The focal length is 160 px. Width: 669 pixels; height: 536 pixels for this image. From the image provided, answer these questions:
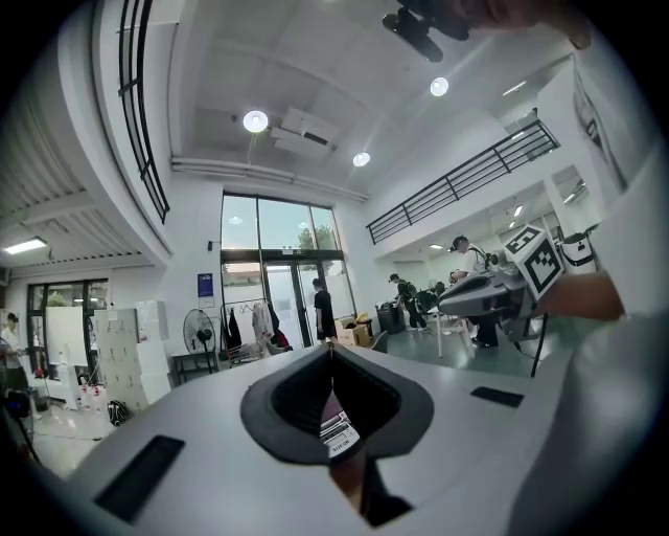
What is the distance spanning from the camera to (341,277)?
16.345 feet

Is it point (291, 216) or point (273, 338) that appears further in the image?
point (291, 216)

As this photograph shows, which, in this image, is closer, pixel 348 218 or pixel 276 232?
pixel 276 232

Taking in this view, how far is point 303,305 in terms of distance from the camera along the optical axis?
3973mm

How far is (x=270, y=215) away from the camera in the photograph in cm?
420.3

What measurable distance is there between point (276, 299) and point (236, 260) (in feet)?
4.28

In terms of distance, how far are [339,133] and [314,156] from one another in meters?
0.98

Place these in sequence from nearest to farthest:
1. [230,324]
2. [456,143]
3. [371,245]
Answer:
[230,324], [456,143], [371,245]

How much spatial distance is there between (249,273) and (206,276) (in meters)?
0.96

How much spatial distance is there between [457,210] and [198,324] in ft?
21.09

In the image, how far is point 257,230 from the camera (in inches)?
150.88

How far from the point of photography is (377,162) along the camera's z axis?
4.74 m

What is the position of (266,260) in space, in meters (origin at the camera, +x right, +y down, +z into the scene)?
(-1.599, -0.222, 3.718)

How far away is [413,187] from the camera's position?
4.38 m

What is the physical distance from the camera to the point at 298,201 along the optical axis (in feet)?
16.08

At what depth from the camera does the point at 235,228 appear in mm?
3504

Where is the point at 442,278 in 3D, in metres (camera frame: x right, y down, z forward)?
(5.000, 0.440, 6.226)
